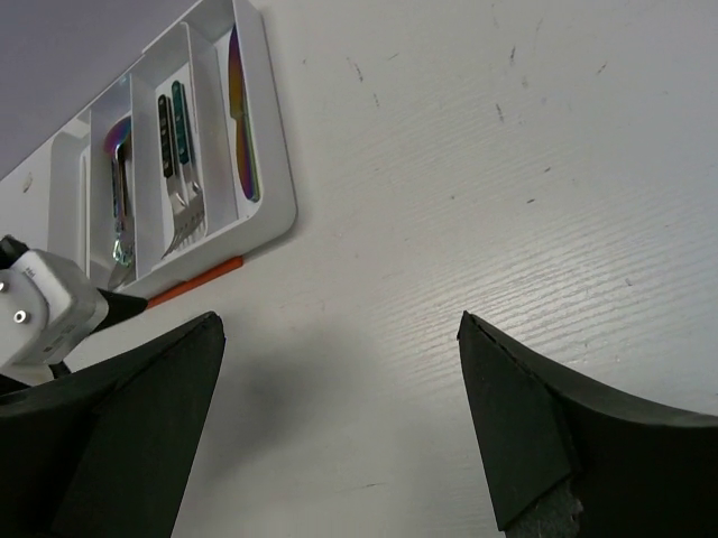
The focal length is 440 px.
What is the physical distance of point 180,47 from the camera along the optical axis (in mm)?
477

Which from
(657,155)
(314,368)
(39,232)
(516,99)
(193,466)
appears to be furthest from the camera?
(39,232)

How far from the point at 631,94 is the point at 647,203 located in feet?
0.23

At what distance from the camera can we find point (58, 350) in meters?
0.20

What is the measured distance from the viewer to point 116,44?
1.770 feet

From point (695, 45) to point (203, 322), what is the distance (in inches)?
11.66

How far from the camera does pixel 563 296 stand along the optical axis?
0.820ft

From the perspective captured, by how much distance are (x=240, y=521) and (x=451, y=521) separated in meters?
0.17

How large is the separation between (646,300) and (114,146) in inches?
21.30

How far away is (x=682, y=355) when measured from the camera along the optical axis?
8.50 inches

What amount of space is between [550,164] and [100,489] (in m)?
0.27

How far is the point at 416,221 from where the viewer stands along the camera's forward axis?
30.8 cm

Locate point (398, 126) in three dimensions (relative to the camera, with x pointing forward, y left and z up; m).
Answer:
(0.334, -0.030, 0.114)

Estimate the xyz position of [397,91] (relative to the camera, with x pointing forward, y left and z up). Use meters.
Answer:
(0.341, -0.030, 0.144)

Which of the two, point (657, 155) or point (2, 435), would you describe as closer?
point (2, 435)

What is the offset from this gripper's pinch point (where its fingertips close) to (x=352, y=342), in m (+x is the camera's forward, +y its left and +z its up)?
(0.165, -0.002, -0.031)

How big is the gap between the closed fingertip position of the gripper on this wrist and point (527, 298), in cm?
15.3

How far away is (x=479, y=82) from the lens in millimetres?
307

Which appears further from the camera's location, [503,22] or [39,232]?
[39,232]

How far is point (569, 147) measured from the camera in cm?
26.6

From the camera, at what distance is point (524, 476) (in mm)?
93

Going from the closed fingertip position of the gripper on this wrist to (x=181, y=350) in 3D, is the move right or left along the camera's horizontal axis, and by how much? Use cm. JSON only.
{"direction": "left", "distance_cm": 4.0}

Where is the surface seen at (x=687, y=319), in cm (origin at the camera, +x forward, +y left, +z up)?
(21.8, -16.5, -2.2)

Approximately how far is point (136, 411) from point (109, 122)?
1.856ft

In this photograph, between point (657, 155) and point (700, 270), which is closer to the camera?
point (700, 270)

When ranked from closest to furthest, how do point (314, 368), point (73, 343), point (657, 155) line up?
point (73, 343) → point (657, 155) → point (314, 368)

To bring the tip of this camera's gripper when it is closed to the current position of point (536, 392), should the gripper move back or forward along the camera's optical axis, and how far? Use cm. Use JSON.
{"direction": "back", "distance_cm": 6.3}
